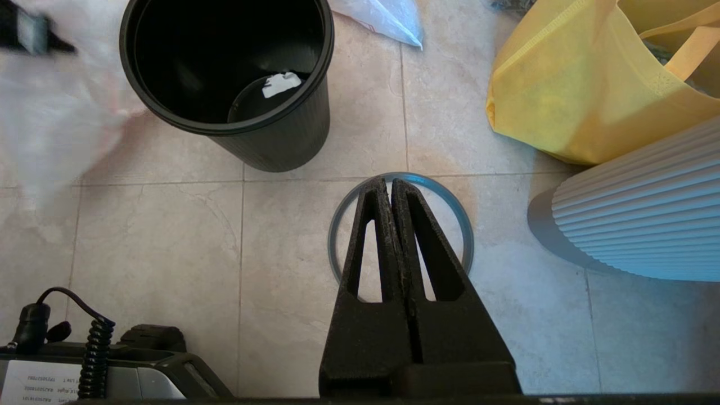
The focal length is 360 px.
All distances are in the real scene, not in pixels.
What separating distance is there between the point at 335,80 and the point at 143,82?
35.1 cm

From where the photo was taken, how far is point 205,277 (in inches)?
25.11

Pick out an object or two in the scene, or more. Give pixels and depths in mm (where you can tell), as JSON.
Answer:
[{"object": "bin", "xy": [282, 140], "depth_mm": 487}, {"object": "grey rim ring", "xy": [332, 242]}]

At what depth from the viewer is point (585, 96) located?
1.621 feet

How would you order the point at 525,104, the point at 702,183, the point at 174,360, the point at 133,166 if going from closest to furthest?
the point at 702,183 < the point at 174,360 < the point at 525,104 < the point at 133,166

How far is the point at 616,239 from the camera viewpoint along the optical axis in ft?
1.491

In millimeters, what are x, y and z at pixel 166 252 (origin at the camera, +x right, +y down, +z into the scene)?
(-354, 88, 645)

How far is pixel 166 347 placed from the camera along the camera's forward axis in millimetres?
539

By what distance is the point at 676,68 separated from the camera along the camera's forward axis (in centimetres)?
33.8

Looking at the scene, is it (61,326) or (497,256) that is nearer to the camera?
(61,326)

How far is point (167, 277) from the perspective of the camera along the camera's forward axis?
25.08 inches

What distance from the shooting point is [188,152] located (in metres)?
0.679

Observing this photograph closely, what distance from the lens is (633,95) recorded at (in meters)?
0.390

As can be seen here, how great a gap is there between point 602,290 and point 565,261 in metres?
0.081

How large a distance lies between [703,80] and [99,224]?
3.134ft

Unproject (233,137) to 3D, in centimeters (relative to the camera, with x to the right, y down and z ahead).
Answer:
(-15.0, -7.9, 42.1)

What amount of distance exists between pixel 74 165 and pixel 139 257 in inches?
8.67
